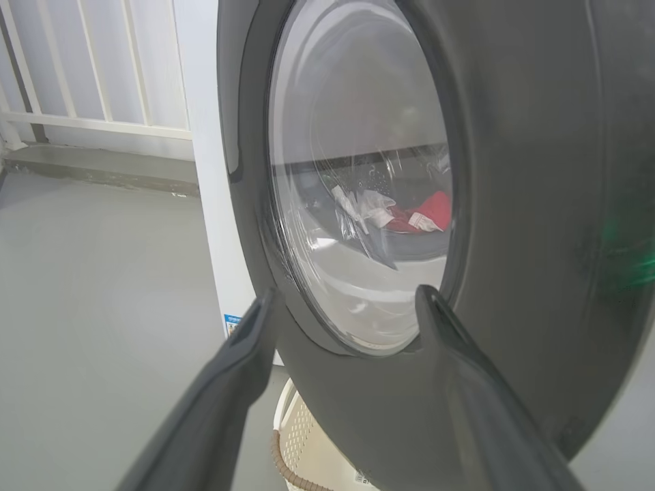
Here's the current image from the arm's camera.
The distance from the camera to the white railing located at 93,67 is 54 in.
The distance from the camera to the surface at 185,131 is 56 in.
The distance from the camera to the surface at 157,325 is 33 in.
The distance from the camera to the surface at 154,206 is 57 in.
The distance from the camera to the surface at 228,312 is 25 in.
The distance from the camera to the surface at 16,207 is 56 in.
